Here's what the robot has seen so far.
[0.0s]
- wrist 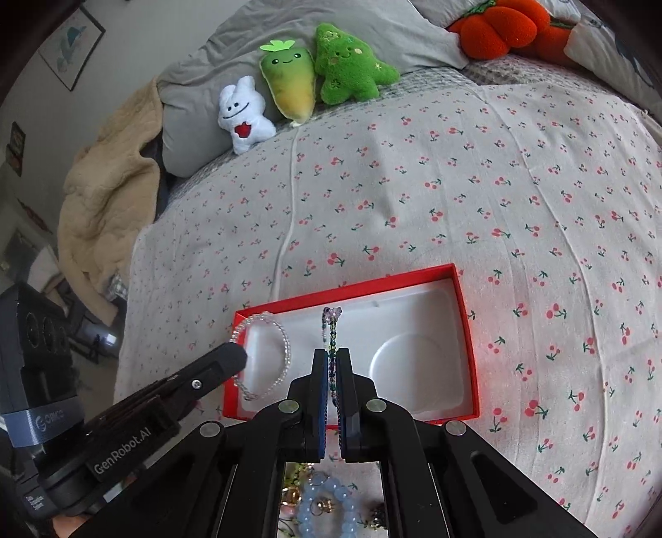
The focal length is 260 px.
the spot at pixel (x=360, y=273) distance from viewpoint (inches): 9
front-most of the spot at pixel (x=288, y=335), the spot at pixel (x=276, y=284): spot at pixel (x=288, y=335)
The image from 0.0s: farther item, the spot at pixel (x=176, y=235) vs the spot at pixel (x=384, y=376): spot at pixel (x=176, y=235)
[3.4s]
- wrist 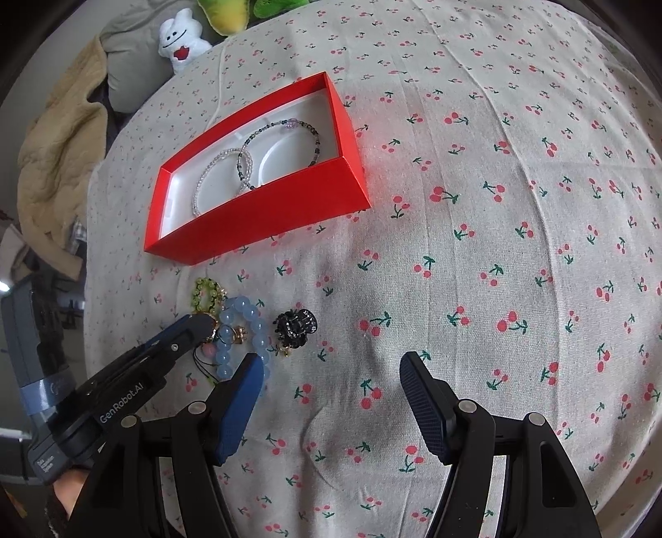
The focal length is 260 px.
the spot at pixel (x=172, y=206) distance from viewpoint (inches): 8
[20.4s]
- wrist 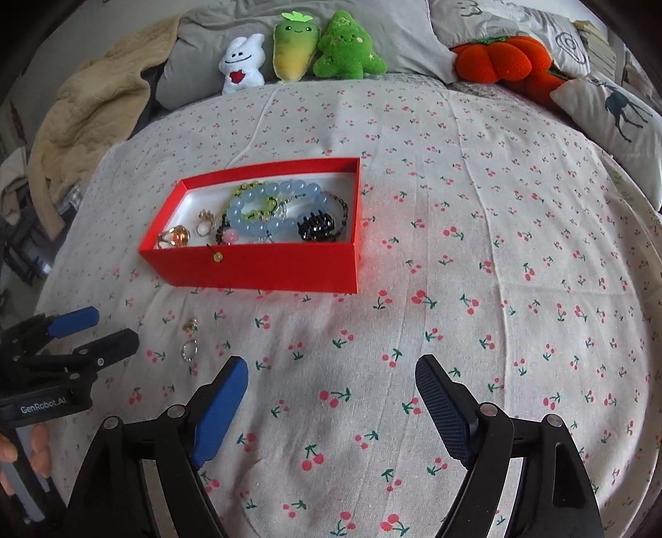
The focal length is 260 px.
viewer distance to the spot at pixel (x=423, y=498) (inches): 4
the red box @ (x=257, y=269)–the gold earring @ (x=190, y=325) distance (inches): 3
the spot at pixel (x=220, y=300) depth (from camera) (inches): 8
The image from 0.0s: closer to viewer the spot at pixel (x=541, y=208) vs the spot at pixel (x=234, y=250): spot at pixel (x=541, y=208)
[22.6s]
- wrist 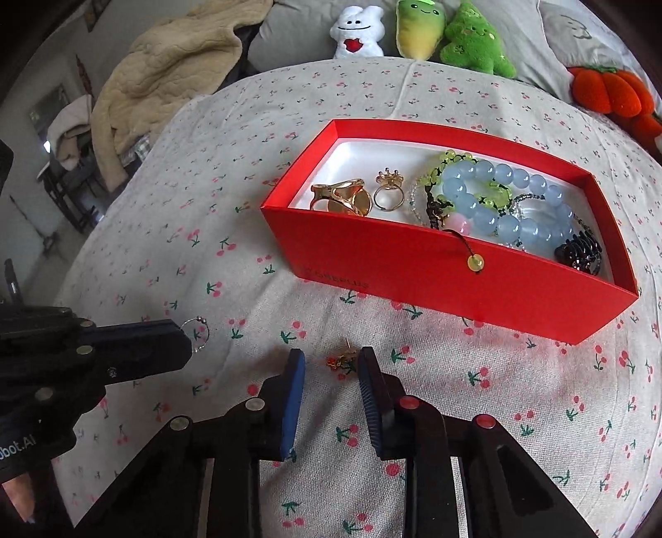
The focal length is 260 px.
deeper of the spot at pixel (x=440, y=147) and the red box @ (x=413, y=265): spot at pixel (x=440, y=147)
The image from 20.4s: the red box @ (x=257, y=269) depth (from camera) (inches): 7
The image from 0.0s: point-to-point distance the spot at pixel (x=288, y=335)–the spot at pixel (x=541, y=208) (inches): 11
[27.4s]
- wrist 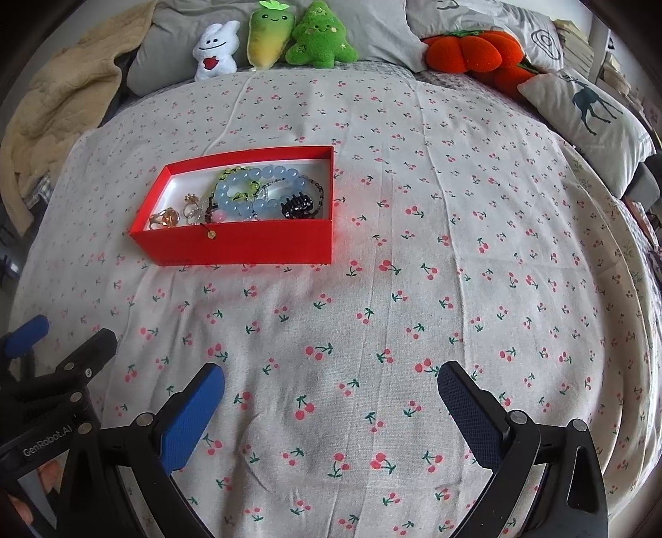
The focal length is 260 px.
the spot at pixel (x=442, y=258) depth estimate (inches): 8
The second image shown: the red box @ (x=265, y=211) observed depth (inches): 6
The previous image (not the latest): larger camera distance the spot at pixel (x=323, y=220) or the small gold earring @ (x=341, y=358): small gold earring @ (x=341, y=358)
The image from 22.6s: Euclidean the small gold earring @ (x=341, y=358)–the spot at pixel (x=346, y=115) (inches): 11
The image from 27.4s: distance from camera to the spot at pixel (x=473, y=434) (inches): 3
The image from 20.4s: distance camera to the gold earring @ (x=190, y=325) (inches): 7
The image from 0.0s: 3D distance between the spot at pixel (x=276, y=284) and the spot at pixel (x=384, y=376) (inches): 6
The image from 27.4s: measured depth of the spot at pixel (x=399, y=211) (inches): 9
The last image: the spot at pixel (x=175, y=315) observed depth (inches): 8
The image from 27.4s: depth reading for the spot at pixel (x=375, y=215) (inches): 9
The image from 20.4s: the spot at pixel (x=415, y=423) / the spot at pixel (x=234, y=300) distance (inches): 6
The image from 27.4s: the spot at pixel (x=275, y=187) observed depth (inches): 8
